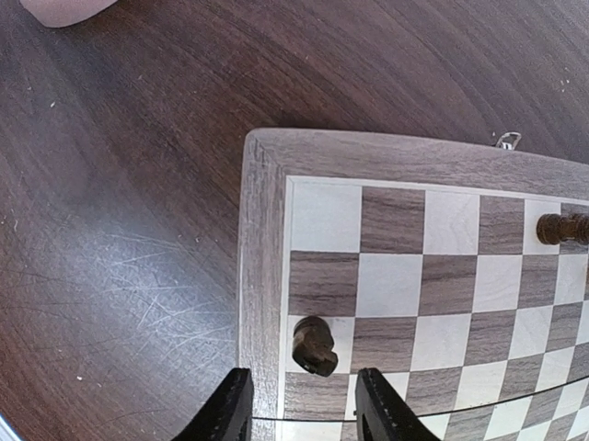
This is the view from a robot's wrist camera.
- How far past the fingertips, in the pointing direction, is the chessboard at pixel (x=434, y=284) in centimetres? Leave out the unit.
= 5.0
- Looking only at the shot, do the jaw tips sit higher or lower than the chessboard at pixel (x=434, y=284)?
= lower
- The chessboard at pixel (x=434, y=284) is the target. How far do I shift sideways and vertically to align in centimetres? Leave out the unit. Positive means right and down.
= +6.2, -0.3
